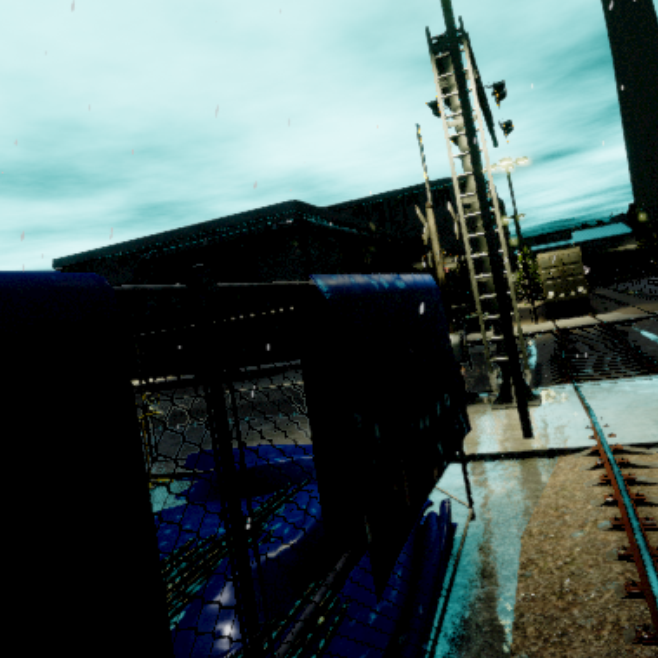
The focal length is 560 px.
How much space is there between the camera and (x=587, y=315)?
3353 cm

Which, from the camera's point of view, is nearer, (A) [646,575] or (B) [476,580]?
(A) [646,575]

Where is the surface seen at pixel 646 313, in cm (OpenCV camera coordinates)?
(1632, -96, 2857)

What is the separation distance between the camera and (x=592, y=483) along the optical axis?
25.2 feet

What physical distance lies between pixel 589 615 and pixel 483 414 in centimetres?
789

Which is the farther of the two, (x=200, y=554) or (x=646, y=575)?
(x=200, y=554)

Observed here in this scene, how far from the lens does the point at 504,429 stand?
36.2 ft

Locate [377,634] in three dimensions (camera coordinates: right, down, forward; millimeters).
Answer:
(401, 2478, 4870)

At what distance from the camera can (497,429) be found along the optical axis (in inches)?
438

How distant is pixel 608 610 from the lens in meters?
4.85

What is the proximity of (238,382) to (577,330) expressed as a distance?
58.7ft

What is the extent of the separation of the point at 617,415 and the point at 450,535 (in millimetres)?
5629

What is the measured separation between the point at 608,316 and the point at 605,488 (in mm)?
25663

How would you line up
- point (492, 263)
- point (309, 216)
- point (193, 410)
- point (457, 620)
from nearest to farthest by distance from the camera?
1. point (457, 620)
2. point (492, 263)
3. point (193, 410)
4. point (309, 216)

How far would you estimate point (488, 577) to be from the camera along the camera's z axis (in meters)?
6.03

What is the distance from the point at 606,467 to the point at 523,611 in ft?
11.7

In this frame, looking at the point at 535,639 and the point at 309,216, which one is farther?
the point at 309,216

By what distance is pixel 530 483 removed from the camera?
841cm

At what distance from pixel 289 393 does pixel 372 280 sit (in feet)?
63.7

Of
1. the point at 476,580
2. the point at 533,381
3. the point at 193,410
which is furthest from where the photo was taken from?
the point at 193,410

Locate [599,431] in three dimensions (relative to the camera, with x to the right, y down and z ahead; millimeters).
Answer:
(4403, 1604, 9248)

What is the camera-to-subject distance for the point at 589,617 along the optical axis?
485cm

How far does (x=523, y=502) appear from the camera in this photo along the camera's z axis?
25.5 ft
